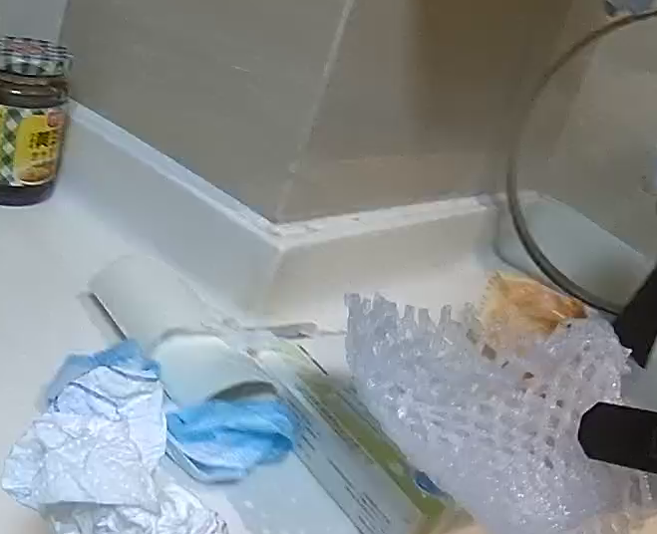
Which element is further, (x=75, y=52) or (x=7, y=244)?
(x=75, y=52)

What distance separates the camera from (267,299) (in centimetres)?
41.5

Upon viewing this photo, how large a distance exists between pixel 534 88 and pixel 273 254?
329mm

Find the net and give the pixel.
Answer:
(466, 420)

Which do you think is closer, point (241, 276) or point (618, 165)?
point (241, 276)

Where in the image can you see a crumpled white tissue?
(98, 459)

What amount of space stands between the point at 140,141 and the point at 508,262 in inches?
15.57

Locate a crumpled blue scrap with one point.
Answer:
(215, 431)

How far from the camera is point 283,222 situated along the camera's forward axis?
420mm

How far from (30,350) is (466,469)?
0.211 m

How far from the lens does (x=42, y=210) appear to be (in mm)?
463

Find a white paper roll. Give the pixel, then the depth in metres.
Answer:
[157,303], 0.359 metres

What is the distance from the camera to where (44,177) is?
461mm

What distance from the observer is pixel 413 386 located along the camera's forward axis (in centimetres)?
26.0

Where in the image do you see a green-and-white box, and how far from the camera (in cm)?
(369, 469), 31.0 cm

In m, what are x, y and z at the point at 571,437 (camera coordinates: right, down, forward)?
(0.087, 0.056, 0.246)

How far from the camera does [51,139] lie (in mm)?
451

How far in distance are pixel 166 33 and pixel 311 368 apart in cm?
22.7

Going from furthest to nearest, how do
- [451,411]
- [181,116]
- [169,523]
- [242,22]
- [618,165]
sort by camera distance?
[618,165] > [181,116] > [242,22] > [451,411] > [169,523]

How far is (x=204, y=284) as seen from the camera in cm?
43.1

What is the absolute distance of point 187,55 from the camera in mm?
431

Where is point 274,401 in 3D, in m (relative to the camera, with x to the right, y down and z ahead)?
(-0.023, 0.058, 0.315)
